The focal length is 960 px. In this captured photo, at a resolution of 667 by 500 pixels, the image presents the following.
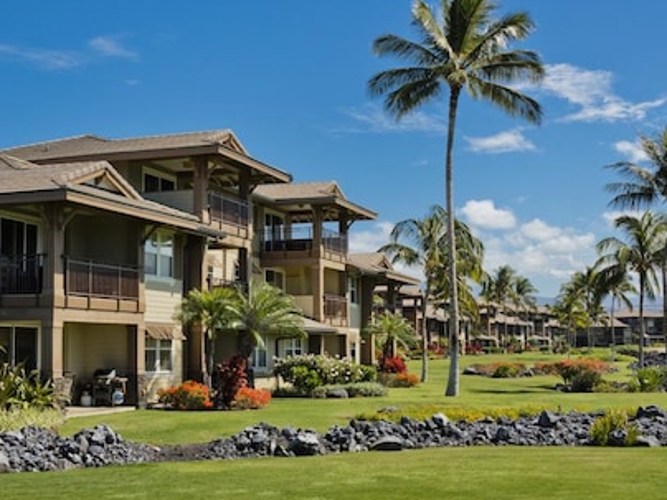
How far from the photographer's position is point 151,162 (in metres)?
34.7

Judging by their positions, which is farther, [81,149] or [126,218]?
[81,149]

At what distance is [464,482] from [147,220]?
57.5 feet

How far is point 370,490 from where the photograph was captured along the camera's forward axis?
13.1m

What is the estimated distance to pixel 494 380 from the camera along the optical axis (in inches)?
2029

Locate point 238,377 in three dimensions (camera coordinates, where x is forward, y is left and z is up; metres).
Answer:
(28.02, 2.80, -3.74)

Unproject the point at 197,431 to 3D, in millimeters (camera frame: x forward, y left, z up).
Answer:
(21756, 3120, -4158)

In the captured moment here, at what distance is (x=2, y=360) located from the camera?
26.5 metres

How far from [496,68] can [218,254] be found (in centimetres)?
1304

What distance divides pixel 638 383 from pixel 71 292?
25.3 m

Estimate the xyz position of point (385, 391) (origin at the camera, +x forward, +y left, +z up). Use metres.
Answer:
(38.43, -2.08, -5.70)

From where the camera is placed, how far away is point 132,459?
17.1 meters

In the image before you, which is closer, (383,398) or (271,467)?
(271,467)

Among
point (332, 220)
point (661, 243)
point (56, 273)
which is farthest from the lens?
point (661, 243)

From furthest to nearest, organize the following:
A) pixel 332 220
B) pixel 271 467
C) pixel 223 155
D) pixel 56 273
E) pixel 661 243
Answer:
pixel 661 243, pixel 332 220, pixel 223 155, pixel 56 273, pixel 271 467

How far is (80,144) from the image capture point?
3626 centimetres

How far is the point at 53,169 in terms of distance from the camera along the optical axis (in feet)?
92.0

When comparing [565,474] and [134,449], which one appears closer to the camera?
[565,474]

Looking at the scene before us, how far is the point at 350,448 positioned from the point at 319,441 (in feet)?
2.03

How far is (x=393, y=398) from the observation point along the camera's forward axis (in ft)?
114

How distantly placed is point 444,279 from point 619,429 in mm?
38496

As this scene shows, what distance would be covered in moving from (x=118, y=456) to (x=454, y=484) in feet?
21.5

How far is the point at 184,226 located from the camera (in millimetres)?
30847
